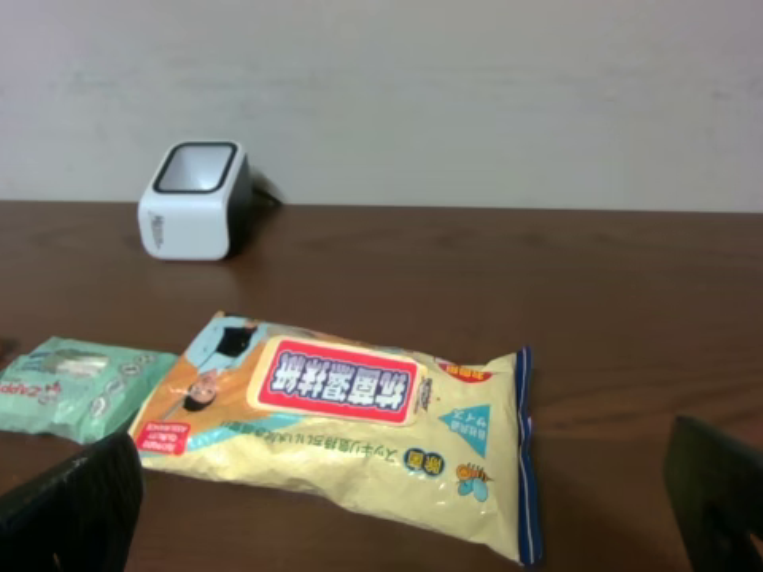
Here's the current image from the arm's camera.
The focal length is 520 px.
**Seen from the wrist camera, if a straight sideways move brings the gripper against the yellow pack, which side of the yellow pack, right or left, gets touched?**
Right.

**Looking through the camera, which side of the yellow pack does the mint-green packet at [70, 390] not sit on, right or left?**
Right.

